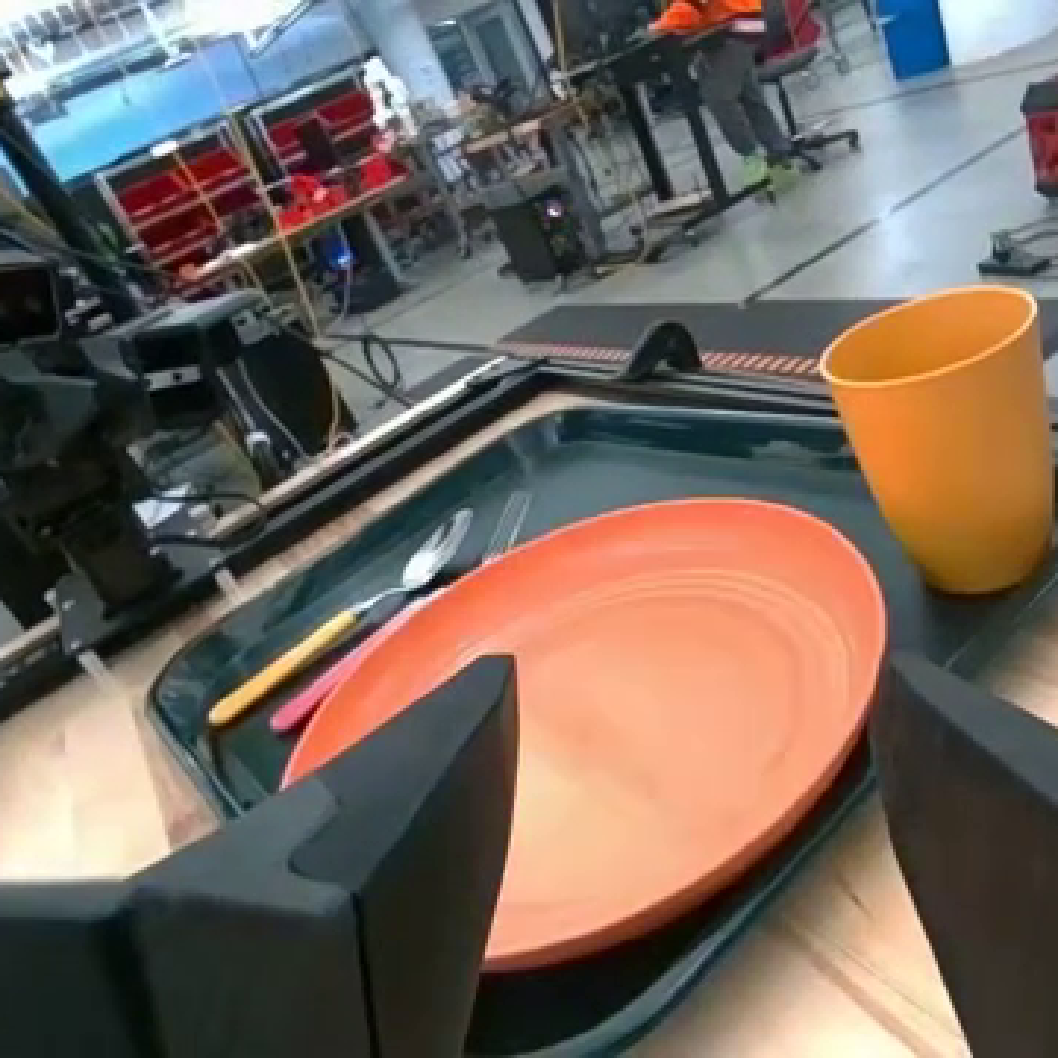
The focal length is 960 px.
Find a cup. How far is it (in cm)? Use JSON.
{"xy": [933, 386], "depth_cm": 31.8}
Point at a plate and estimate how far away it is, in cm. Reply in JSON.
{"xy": [686, 615], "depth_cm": 43.1}
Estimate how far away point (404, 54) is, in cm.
478.4
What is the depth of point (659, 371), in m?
0.724
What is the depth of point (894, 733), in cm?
9.9
